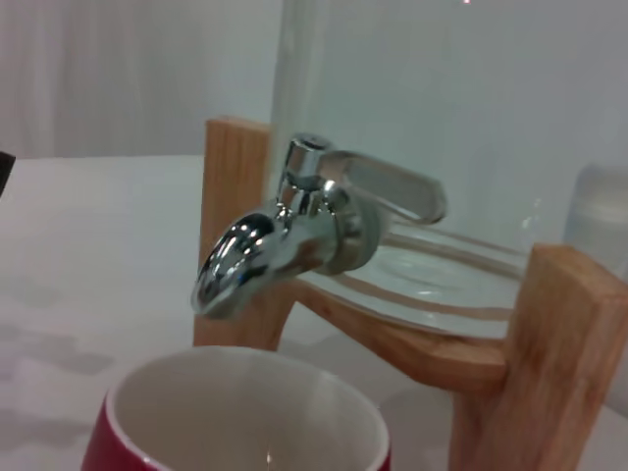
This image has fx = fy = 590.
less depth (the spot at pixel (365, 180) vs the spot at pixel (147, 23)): The spot at pixel (365, 180)
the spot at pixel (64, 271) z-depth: 44.3 centimetres
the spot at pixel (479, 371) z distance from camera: 19.8 centimetres
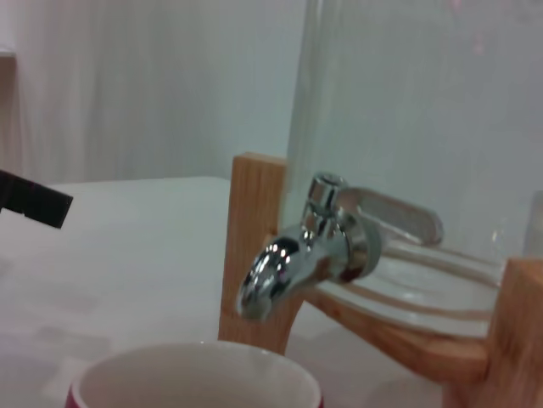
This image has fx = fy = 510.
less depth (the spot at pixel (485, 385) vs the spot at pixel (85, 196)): The spot at pixel (485, 385)
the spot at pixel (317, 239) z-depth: 21.0 centimetres
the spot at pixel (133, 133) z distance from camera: 88.1 centimetres
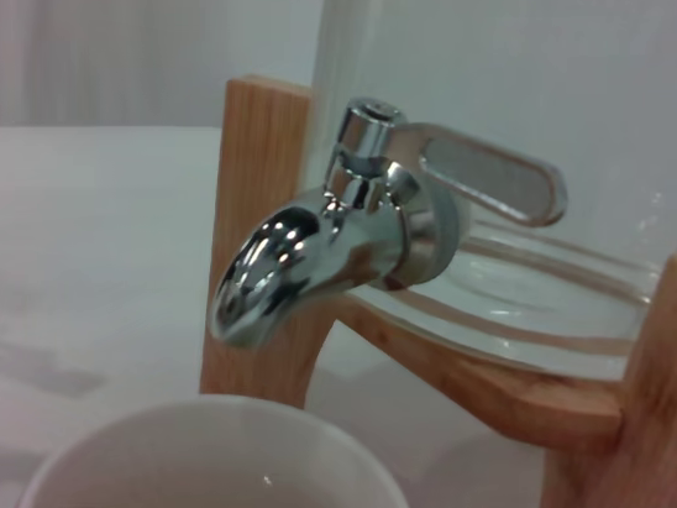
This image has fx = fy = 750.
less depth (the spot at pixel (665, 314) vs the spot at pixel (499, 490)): The spot at pixel (665, 314)
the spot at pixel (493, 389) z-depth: 19.8 centimetres
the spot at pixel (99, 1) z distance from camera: 72.7 centimetres
